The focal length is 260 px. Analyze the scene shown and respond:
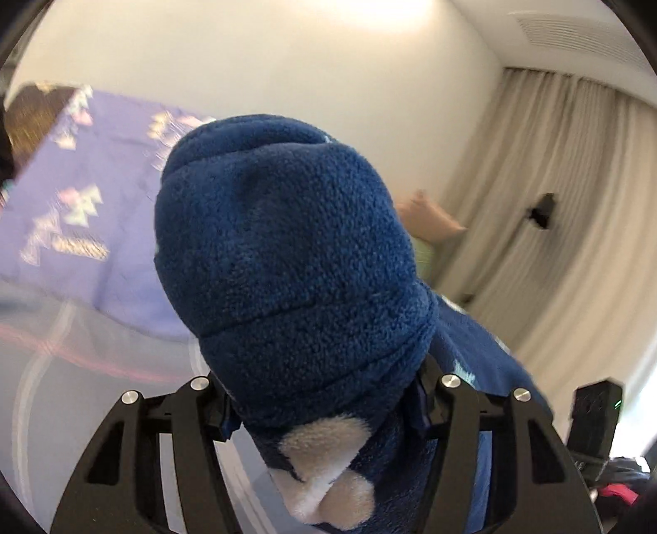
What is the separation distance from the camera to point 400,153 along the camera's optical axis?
1202 mm

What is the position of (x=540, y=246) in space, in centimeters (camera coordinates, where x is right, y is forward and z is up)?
(100.0, 90.1, 9.6)

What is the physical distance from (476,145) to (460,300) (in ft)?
3.189

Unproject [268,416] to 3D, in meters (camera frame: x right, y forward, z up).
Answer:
(-0.018, 0.065, -0.044)

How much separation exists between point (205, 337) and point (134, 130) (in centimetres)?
94.8

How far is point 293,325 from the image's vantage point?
0.202 feet

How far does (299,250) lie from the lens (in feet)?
0.201

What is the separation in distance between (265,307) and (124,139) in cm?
93.5

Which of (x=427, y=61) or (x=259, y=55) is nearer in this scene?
(x=259, y=55)

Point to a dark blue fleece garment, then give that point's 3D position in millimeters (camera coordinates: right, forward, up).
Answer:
[288, 246], at (-10, 61, 5)

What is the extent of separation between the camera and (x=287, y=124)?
0.232 ft

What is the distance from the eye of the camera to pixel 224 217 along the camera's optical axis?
0.062 meters

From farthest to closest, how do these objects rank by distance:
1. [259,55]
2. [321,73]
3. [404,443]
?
1. [321,73]
2. [259,55]
3. [404,443]

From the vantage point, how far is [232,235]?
62mm

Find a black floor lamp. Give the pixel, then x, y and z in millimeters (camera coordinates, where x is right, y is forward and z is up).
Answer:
[542, 209], at (900, 777, 243)

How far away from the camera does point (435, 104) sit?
3.707 feet

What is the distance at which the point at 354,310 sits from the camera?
65 millimetres

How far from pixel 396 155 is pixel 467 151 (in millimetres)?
580

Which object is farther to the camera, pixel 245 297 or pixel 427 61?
pixel 427 61
